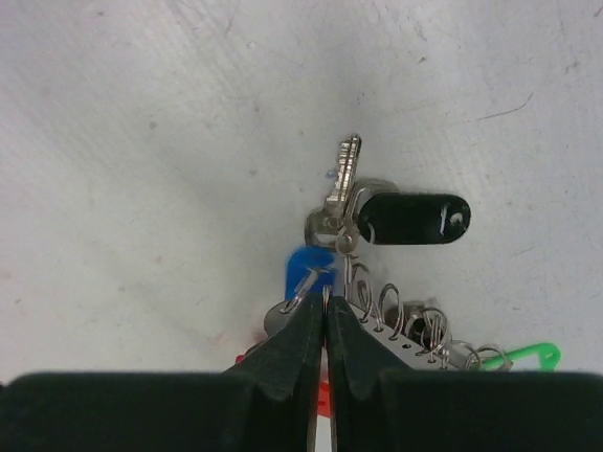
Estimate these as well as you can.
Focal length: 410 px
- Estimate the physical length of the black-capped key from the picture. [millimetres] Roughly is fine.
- 47mm
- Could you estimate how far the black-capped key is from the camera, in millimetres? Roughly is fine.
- 167mm
